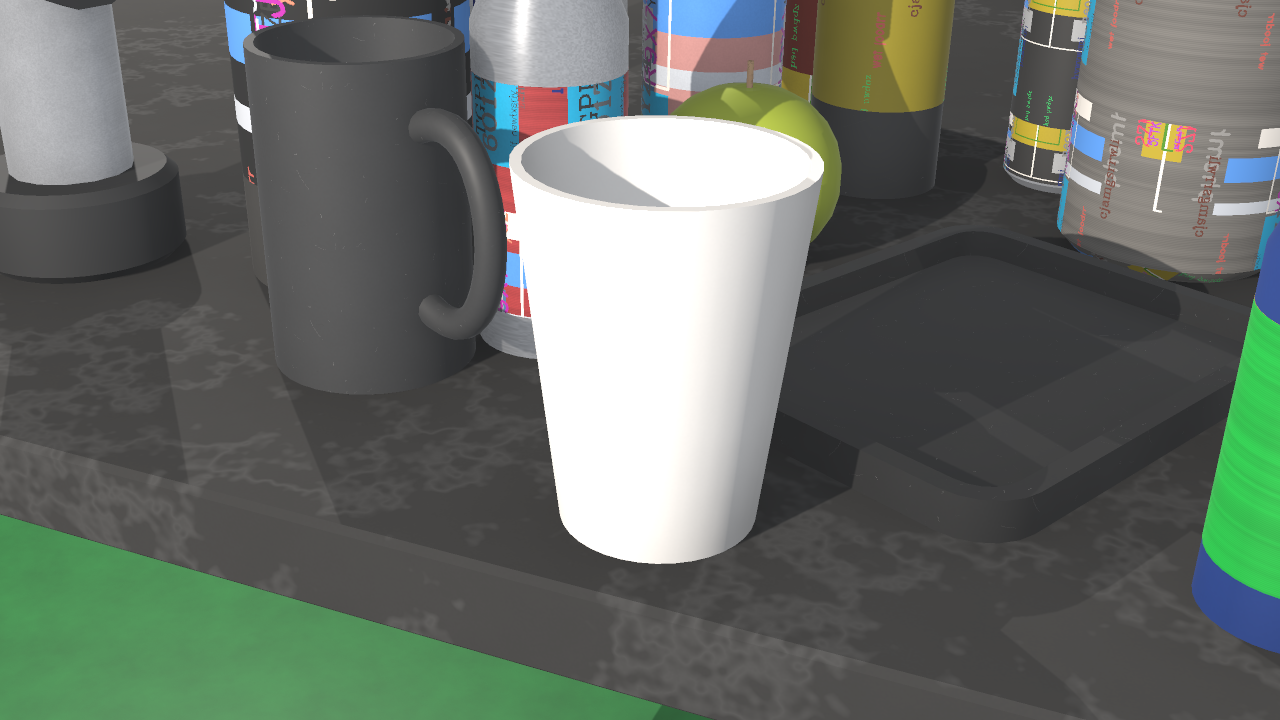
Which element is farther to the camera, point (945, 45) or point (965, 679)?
point (945, 45)

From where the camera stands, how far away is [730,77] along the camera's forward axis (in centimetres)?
58.4

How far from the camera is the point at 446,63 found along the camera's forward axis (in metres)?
0.434

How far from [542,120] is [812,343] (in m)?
0.123

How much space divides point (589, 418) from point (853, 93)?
0.318 metres

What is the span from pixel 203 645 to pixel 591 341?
1206mm

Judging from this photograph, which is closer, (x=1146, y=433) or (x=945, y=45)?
(x=1146, y=433)

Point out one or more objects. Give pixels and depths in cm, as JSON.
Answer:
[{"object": "mug", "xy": [372, 201], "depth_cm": 43.4}]

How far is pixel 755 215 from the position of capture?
32.8 cm

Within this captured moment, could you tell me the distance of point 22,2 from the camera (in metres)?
0.507

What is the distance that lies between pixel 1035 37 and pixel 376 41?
30.9 cm

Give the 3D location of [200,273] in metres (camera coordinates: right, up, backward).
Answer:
(-0.170, 0.033, -0.552)

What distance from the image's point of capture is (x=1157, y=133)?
1.759 feet

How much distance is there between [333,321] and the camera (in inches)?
17.76

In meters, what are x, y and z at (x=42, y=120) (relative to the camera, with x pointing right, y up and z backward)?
(-0.220, 0.088, -0.526)

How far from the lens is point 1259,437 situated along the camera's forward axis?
1.092 ft

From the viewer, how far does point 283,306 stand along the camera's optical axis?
0.459m

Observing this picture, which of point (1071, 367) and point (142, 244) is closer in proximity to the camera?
point (1071, 367)
